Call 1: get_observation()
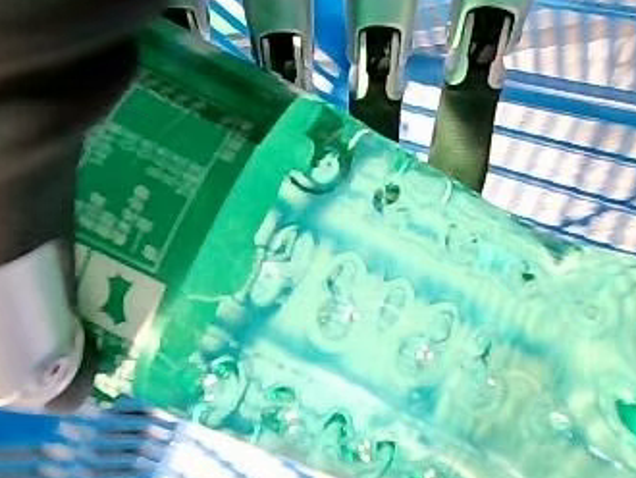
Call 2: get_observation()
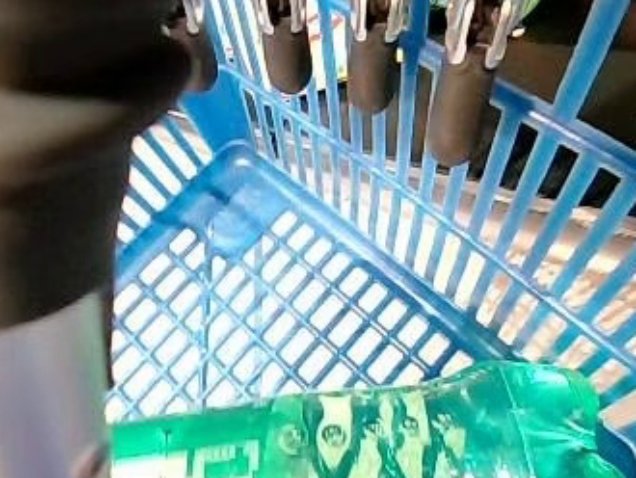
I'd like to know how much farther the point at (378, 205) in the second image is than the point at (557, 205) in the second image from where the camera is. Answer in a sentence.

Relative to the point at (557, 205) in the second image, the point at (378, 205) in the second image is further back by 0.09 meters.

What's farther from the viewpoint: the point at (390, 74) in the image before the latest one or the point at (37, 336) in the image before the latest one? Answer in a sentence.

Comparing the point at (37, 336) in the image before the latest one and the point at (390, 74) in the image before the latest one, the more distant object is the point at (390, 74) in the image before the latest one.

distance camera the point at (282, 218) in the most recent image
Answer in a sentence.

The depth of the point at (282, 218) in the most recent image is 0.33 meters.

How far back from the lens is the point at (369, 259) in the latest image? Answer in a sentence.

The depth of the point at (369, 259) in the latest image is 0.31 meters.

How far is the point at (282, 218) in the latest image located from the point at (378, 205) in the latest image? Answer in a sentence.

As the crow flies, the point at (282, 218) in the latest image to the point at (378, 205) in the latest image is 0.06 meters.

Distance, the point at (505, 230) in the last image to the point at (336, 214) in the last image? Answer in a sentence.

From the point at (505, 230) in the last image to the point at (336, 214) in the last image it is 0.11 meters.

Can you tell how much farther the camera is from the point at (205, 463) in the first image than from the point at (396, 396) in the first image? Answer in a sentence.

The depth gap between the point at (396, 396) in the first image and the farther point at (205, 463) in the first image is 0.21 meters.

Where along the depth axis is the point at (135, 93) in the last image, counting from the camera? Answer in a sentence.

In camera coordinates, the point at (135, 93) in the last image has a depth of 0.06 meters.

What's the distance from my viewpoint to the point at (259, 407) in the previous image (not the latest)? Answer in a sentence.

The scene depth at the point at (259, 407) in the previous image (not the latest) is 0.10 meters.

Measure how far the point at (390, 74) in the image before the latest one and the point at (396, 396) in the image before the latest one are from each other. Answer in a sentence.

Between the point at (390, 74) in the image before the latest one and the point at (396, 396) in the image before the latest one, the distance is 0.08 meters.

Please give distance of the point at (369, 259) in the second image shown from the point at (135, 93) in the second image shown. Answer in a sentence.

The actual distance between the point at (369, 259) in the second image shown and the point at (135, 93) in the second image shown is close to 0.26 meters.

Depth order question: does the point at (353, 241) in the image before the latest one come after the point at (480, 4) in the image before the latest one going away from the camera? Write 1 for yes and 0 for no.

0

